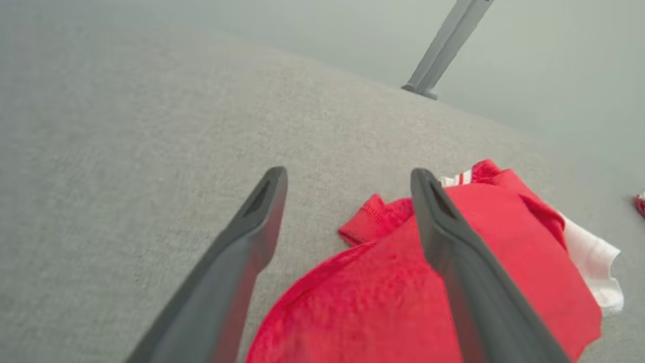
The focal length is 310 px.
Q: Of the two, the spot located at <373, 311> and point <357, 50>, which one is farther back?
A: point <357, 50>
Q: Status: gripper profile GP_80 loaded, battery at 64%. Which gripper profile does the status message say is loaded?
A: GP_80
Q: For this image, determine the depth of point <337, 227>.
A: 0.238 m
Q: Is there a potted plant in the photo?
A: No, there is no potted plant in view.
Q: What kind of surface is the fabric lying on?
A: A plain grey surface
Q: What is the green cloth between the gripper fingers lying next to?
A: The cloth by the gripper fingers is red, not green.
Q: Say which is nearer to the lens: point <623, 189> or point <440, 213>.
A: point <440, 213>
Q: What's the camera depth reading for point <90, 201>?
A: 0.195 m
